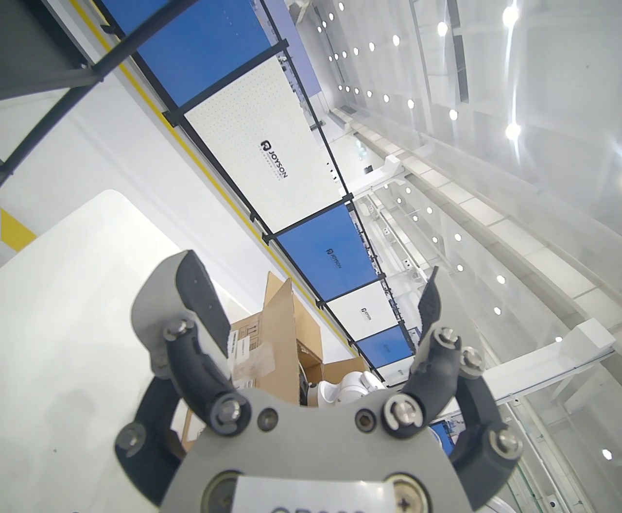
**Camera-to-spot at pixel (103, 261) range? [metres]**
0.39 m

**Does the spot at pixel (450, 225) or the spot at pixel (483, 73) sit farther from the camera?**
The spot at pixel (450, 225)

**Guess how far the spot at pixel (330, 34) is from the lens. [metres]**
7.39 m

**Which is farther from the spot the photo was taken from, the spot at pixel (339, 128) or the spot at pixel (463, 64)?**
The spot at pixel (339, 128)

